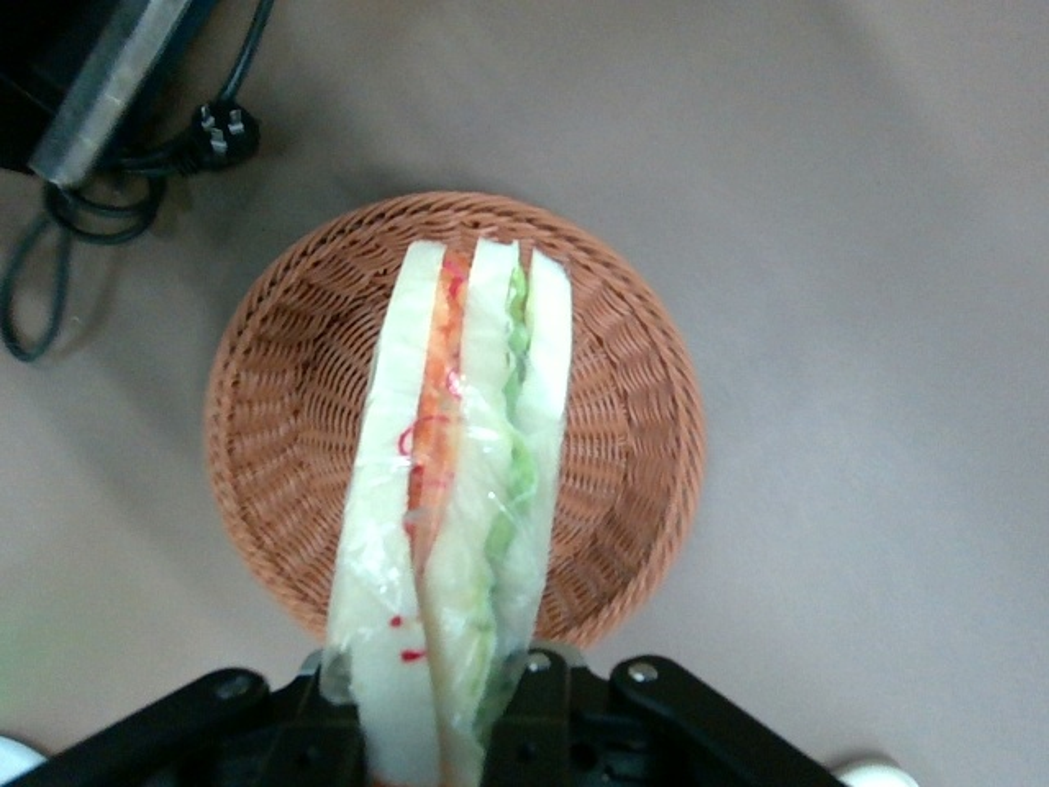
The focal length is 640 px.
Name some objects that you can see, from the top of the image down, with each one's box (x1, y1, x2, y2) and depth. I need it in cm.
- black power plug: [188, 102, 261, 171]; 37.5 cm
- brown wicker basket: [205, 192, 705, 646]; 40.2 cm

